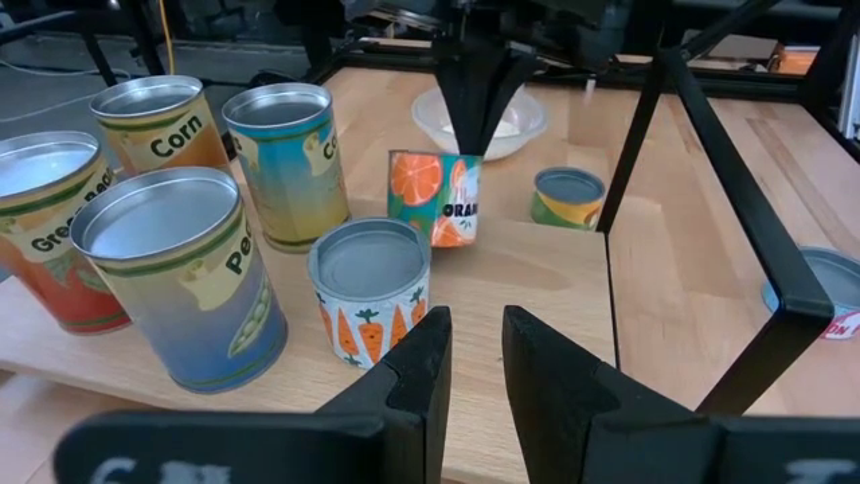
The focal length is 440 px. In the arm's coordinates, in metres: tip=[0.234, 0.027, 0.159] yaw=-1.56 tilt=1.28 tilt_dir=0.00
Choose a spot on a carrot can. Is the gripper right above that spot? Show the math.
Carrot can: pixel (370, 289)
Going straight down, the gripper lands: below the picture
Error right in the picture: about -0.041 m
Error up in the picture: about 0.084 m
Picture right, in the arm's axes = (cos(yaw), sin(yaw)) = (cos(-1.56), sin(-1.56)) = (0.011, -1.000)
Picture up, in the arm's axes = (-sin(yaw), cos(yaw)) = (1.000, 0.011)
Move = error right * picture right + error up * picture up = -0.041 * (0.011, -1.000) + 0.084 * (1.000, 0.011) = (0.084, 0.042) m
Goal = tip + move = (0.234, 0.027) + (0.084, 0.042) = (0.318, 0.069) m
Distance to move = sqrt(0.084^2 + 0.042^2) = 0.094 m
Lined up (within 0.02 m)? 0.094 >= 0.02, so no
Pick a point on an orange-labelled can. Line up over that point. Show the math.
Orange-labelled can: pixel (434, 198)
Going straight down, the gripper lands: below the picture
Error right in the picture: about -0.009 m
Error up in the picture: about 0.153 m
Picture right, in the arm's axes = (cos(yaw), sin(yaw)) = (cos(-1.56), sin(-1.56)) = (0.011, -1.000)
Picture up, in the arm's axes = (-sin(yaw), cos(yaw)) = (1.000, 0.011)
Move = error right * picture right + error up * picture up = -0.009 * (0.011, -1.000) + 0.153 * (1.000, 0.011) = (0.153, 0.011) m
Goal = tip + move = (0.234, 0.027) + (0.153, 0.011) = (0.387, 0.038) m
Distance to move = sqrt(0.153^2 + 0.011^2) = 0.153 m
Already lined up (within 0.02 m)? 0.153 >= 0.02, so no
